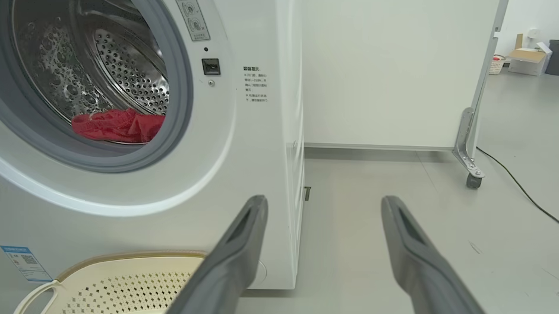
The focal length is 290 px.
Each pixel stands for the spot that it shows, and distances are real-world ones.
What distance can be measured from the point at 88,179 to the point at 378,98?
0.82 m

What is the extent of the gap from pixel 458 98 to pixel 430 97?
3.69 inches

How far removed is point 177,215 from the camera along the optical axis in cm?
48.8

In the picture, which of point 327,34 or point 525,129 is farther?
point 525,129

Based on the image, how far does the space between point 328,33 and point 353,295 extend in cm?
72.4

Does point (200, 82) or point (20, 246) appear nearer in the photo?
point (200, 82)

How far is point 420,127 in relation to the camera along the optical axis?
0.99 m

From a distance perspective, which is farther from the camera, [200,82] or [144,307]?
[144,307]

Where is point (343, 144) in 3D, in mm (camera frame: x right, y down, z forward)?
(235, -45, 1063)

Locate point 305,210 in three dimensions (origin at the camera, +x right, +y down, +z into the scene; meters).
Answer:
(0.072, 0.153, 0.823)

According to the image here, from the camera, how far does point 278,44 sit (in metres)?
0.35

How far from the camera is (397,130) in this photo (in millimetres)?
1009

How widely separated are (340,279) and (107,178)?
1.570 feet

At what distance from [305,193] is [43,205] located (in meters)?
0.60

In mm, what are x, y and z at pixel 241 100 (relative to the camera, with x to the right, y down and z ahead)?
(-48, -72, 385)

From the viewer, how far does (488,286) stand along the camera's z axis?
1.850 ft

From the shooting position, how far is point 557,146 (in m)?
1.15

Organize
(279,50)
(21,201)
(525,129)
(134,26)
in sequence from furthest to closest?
(525,129), (134,26), (21,201), (279,50)

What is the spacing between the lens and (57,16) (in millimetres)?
658

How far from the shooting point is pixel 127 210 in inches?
19.95

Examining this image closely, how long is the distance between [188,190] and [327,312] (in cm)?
34.6

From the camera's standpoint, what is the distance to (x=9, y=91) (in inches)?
18.13

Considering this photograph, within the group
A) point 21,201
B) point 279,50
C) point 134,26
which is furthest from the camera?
point 134,26
